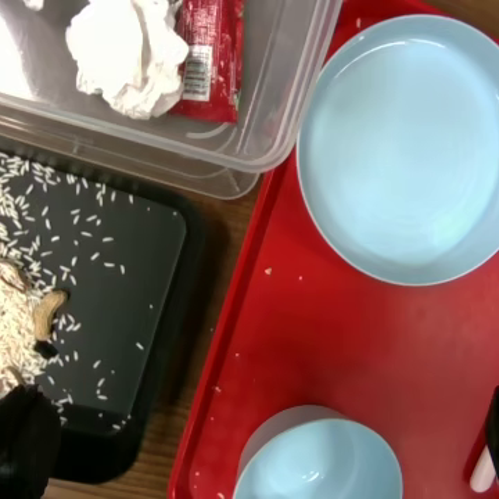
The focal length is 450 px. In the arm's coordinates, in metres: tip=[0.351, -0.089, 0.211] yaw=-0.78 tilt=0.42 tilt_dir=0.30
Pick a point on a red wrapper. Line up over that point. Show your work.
Red wrapper: pixel (218, 43)
Going straight down, the gripper lands at: (204, 271)
Gap right in the picture ≈ 0.009 m
Gap up in the picture ≈ 0.146 m
Picture right, in the arm's axes = (cos(yaw), sin(yaw)) = (cos(-0.78), sin(-0.78)) = (0.711, -0.703)
Picture up, in the arm's axes = (-sin(yaw), cos(yaw)) = (0.703, 0.711)
Move = gap right × picture right + gap up × picture up = 0.009 × (0.711, -0.703) + 0.146 × (0.703, 0.711) = (0.109, 0.097) m
New position = tip + move = (0.351, -0.089) + (0.109, 0.097) = (0.460, 0.008) m
Length of the move = √(0.109² + 0.097²) = 0.146 m
Lined up to begin with (within 0.02 m)? 0.146 ≥ 0.02, so no
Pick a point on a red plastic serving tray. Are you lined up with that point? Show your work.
Red plastic serving tray: pixel (337, 340)
Going straight down, the gripper lands at: (204, 271)
Gap right in the picture ≈ 0.099 m
Gap up in the picture ≈ -0.054 m
Picture right, in the arm's axes = (cos(yaw), sin(yaw)) = (cos(-0.78), sin(-0.78)) = (0.711, -0.703)
Picture up, in the arm's axes = (-sin(yaw), cos(yaw)) = (0.703, 0.711)
Move = gap right × picture right + gap up × picture up = 0.099 × (0.711, -0.703) + (-0.054) × (0.703, 0.711) = (0.032, -0.108) m
New position = tip + move = (0.351, -0.089) + (0.032, -0.108) = (0.383, -0.197) m
Length of the move = √(0.032² + (-0.108)²) = 0.113 m
Lined up (within 0.02 m)? 0.113 ≥ 0.02, so no
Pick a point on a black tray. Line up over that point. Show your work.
Black tray: pixel (128, 307)
Going straight down, the gripper lands at: (204, 271)
Gap right in the picture ≈ -0.051 m
Gap up in the picture ≈ -0.022 m
Picture right, in the arm's axes = (cos(yaw), sin(yaw)) = (cos(-0.78), sin(-0.78)) = (0.711, -0.703)
Picture up, in the arm's axes = (-sin(yaw), cos(yaw)) = (0.703, 0.711)
Move = gap right × picture right + gap up × picture up = -0.051 × (0.711, -0.703) + (-0.022) × (0.703, 0.711) = (-0.052, 0.020) m
New position = tip + move = (0.351, -0.089) + (-0.052, 0.020) = (0.299, -0.069) m
Length of the move = √((-0.052)² + 0.020²) = 0.056 m
Lined up to begin with (within 0.02 m)? 0.056 ≥ 0.02, so no
